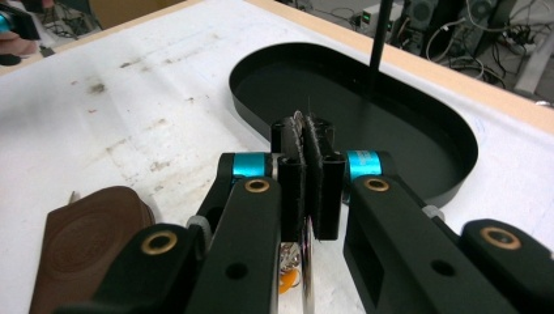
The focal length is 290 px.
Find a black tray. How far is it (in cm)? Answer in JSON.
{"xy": [294, 76], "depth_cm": 39.9}
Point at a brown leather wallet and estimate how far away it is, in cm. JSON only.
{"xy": [93, 225], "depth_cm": 23.4}
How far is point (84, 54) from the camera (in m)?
0.497
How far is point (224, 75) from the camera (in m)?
0.416
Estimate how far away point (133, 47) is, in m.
0.499
